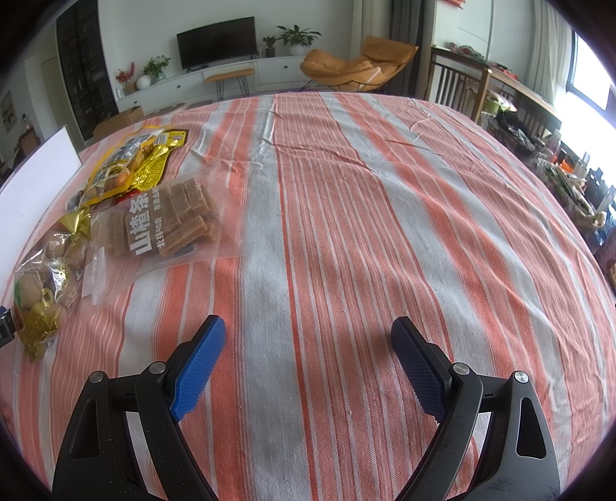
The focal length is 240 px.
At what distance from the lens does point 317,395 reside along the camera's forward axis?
86 millimetres

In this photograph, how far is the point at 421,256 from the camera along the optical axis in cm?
12.7

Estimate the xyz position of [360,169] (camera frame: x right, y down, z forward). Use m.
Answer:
(0.045, -0.069, 0.181)

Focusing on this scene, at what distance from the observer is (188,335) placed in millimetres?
101

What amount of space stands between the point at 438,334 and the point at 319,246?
79 millimetres

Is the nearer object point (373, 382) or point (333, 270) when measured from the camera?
point (373, 382)

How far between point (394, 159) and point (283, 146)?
0.344 ft

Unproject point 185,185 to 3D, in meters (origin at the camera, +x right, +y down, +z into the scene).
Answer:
(-0.082, -0.047, 0.143)

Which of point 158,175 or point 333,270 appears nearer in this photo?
point 333,270

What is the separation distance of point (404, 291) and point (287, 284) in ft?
0.198

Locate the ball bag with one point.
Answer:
[46, 278]

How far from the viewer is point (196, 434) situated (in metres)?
0.072

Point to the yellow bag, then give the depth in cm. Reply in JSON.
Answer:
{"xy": [134, 162], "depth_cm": 17.3}

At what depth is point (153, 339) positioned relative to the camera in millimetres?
98

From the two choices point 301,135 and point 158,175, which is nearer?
point 158,175

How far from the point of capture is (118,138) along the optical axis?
12.65 inches

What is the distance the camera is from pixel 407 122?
0.859 ft

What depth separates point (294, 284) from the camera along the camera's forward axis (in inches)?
4.66

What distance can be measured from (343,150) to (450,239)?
124 mm
